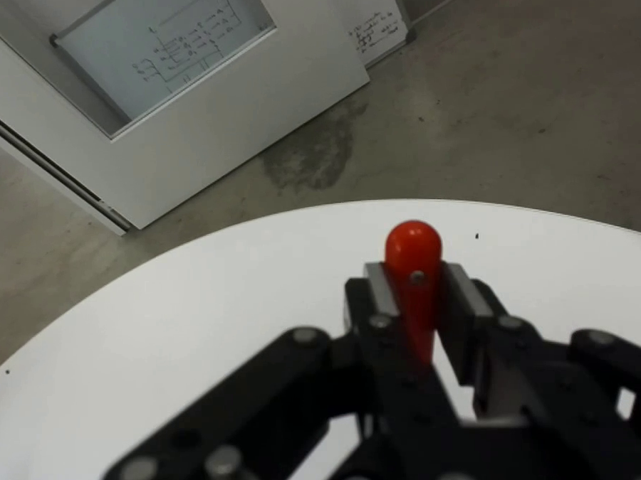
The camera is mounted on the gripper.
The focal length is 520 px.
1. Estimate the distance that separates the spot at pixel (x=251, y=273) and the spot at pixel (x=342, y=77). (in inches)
~51.9 inches
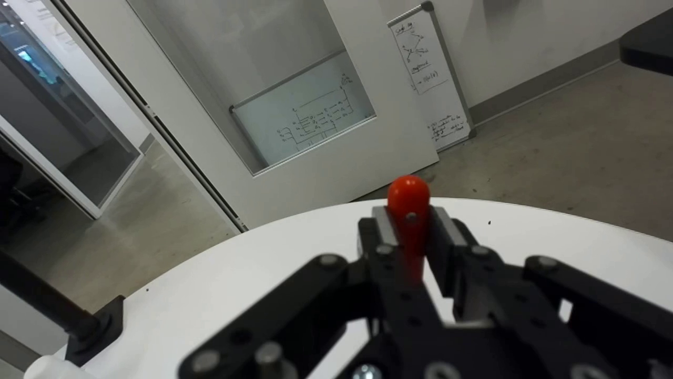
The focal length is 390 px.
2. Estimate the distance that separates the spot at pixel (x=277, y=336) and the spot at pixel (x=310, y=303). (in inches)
~0.5 inches
